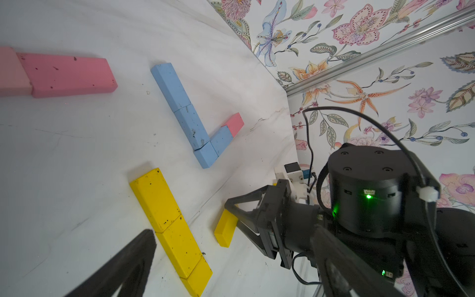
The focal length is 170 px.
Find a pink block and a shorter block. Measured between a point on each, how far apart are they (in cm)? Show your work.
Pink block: pixel (61, 75), depth ≈ 14.1 cm
Shorter block: pixel (164, 72), depth ≈ 22.6 cm
Difference in the image plane ≈ 6.2 cm
Depth difference = 22.6 - 14.1 = 8.5 cm
Straight-line distance = √(difference in the image plane² + depth difference²) = √(6.2² + 8.5²) = 10.5 cm
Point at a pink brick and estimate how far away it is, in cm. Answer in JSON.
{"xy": [235, 123], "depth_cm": 33.9}
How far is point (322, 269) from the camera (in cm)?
8.9
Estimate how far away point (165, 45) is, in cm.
25.7
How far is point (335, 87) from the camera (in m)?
0.723
